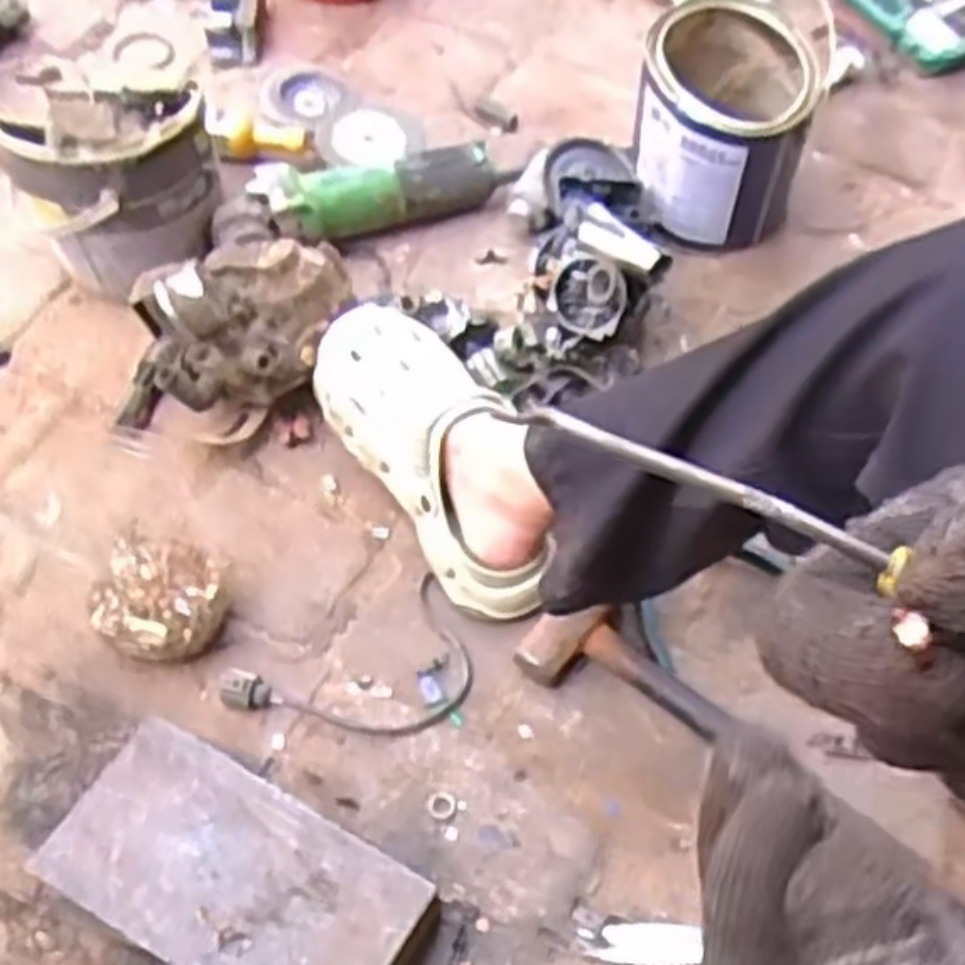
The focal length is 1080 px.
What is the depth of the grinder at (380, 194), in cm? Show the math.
Edges: (264, 204), (509, 173)
Real size ~ 22.0 cm
Apparent size = sqrt((509 - 264)**2 + (204 - 173)**2) = 247 px
Depth = focal length * real size / apparent size = 1080 * 22.0 / 247 = 96.2 cm
